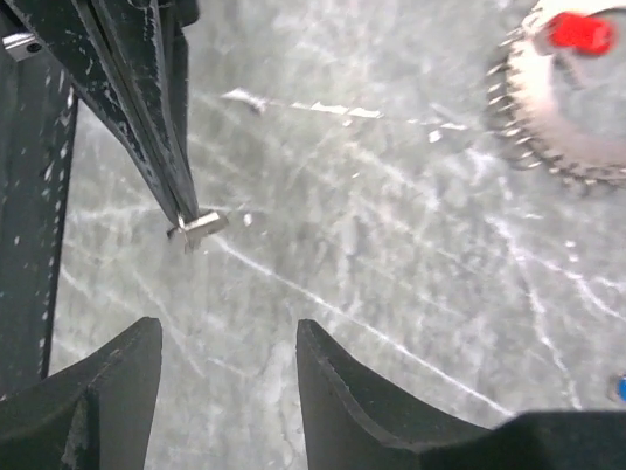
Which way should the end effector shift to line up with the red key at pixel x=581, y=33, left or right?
Right.
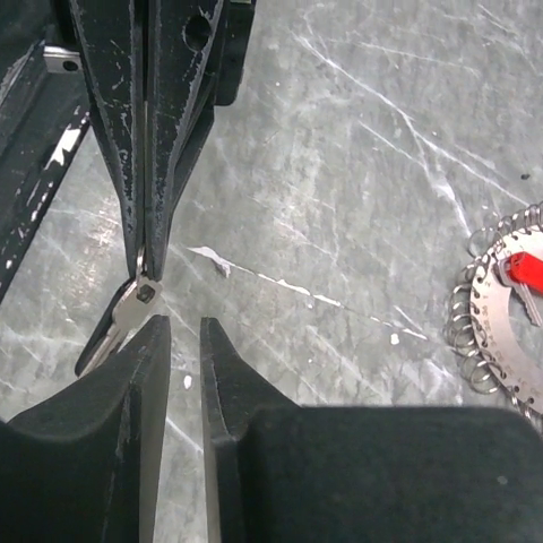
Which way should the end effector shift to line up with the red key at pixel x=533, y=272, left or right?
Right.
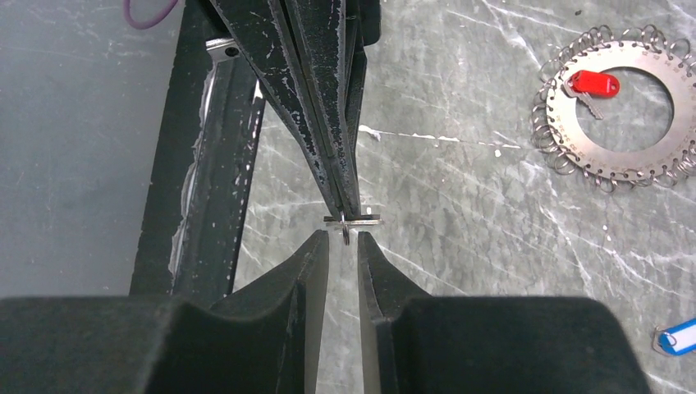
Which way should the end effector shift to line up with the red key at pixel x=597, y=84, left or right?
Right.
